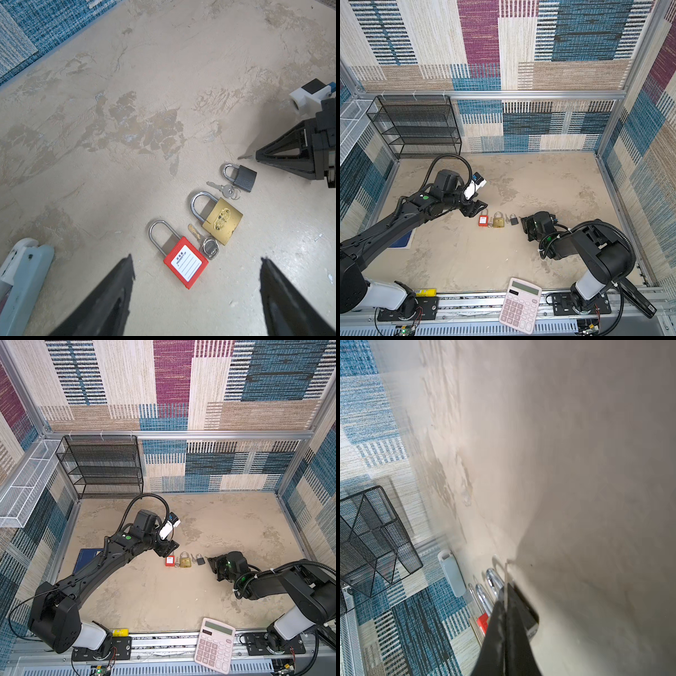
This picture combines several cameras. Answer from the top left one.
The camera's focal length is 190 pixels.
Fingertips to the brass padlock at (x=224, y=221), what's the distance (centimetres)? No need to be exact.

roughly 17 centimetres

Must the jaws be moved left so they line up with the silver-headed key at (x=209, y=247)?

no

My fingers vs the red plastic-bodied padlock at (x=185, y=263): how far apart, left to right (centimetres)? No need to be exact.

1 centimetre left

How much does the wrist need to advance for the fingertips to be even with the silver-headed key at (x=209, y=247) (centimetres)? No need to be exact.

roughly 12 centimetres

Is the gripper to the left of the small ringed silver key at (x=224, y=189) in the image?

yes

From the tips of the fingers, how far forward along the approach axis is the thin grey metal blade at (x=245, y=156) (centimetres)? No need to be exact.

roughly 22 centimetres

